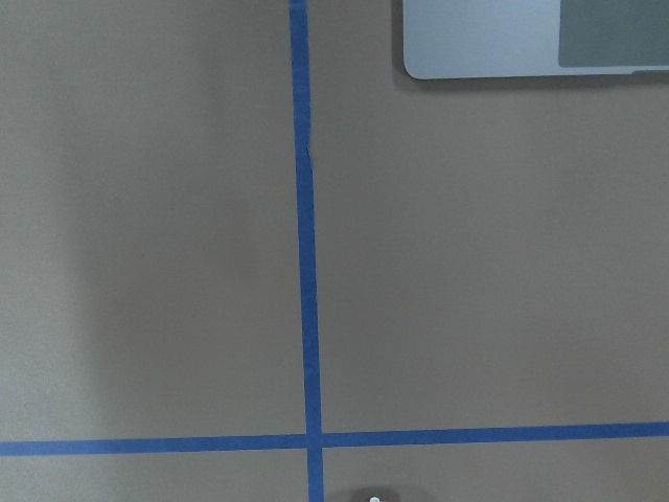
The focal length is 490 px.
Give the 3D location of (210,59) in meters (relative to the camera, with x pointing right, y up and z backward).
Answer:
(-0.070, 0.110, -0.274)

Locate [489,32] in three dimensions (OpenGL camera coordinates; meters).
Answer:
(0.086, 0.121, -0.267)

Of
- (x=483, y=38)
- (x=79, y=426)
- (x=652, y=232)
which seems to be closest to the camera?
(x=483, y=38)

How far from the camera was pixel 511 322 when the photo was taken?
30.0 centimetres

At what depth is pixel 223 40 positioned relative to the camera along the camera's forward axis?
273 millimetres

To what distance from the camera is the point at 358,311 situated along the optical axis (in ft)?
0.98

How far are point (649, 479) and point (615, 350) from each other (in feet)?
0.31

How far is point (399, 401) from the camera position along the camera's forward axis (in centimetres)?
30.8

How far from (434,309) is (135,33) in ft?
0.77

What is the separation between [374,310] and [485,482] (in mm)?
138

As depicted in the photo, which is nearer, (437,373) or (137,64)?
(137,64)

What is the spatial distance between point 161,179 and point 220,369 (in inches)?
4.80

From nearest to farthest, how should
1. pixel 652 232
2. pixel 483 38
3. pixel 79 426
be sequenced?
pixel 483 38, pixel 652 232, pixel 79 426

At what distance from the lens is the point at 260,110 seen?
10.98 inches

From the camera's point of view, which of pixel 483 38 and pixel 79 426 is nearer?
pixel 483 38

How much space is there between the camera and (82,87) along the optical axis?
27.7cm

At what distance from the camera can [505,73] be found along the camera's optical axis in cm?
27.1

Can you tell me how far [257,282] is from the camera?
296mm

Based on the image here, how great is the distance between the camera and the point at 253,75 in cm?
27.6

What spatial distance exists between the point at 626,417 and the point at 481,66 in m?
0.24

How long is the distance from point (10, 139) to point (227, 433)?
220 mm

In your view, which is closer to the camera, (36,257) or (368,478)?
(36,257)

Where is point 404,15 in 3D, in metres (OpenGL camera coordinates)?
(0.038, 0.131, -0.267)
